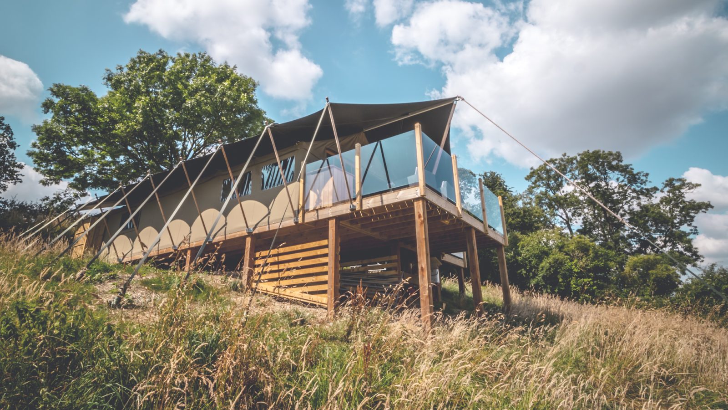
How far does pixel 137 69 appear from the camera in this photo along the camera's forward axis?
18516 mm

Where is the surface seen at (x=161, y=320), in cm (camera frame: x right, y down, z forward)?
(-180, 102, 304)

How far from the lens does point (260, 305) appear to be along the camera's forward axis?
4238mm

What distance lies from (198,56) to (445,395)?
71.5 feet

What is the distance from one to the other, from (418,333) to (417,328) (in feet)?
0.71

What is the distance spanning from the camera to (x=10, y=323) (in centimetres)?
271

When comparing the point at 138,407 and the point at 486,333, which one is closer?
the point at 138,407

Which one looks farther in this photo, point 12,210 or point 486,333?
point 12,210

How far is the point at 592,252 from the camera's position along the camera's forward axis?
1725 cm

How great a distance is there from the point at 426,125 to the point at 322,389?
8.49 metres

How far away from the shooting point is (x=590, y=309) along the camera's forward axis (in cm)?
1162

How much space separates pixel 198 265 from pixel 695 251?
30.6 m

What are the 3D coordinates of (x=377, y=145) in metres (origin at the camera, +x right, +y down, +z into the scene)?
(0.30, -1.35, 7.77)

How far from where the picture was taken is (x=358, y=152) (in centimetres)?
773

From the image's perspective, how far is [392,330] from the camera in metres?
3.95

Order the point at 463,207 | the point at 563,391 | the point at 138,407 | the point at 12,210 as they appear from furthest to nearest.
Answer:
the point at 12,210 > the point at 463,207 > the point at 563,391 > the point at 138,407

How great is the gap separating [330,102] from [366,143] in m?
3.11

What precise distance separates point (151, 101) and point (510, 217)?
75.1 ft

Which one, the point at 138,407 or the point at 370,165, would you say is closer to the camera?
the point at 138,407

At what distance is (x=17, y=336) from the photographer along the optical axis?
8.66 ft

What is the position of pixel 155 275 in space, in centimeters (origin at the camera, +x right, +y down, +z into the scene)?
(-479, 163, 787)

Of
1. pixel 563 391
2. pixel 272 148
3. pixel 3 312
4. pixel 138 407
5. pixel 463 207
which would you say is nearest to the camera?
pixel 138 407

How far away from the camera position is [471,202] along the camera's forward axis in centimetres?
884
